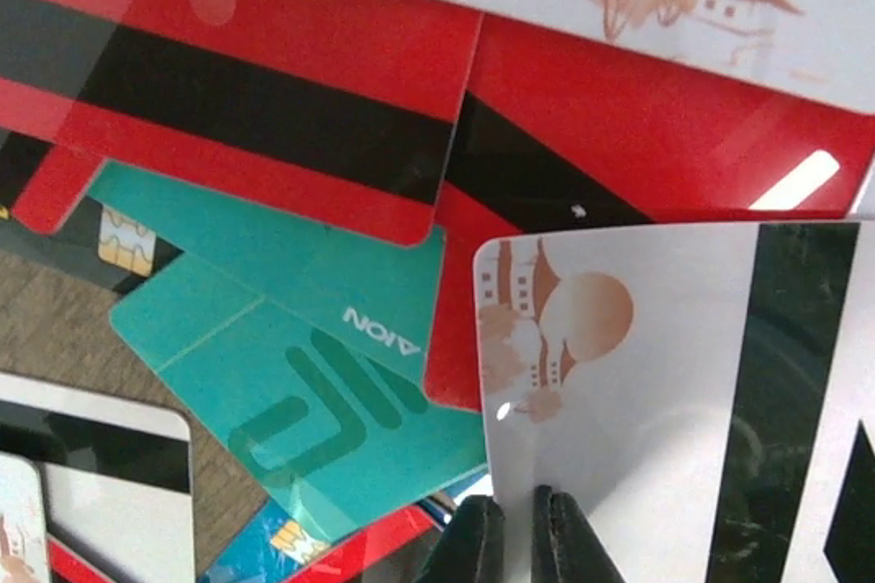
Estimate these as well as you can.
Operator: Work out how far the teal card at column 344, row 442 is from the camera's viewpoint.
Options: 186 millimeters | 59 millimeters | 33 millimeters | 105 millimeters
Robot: 105 millimeters
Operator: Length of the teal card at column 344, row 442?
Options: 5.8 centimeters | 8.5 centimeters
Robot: 5.8 centimeters
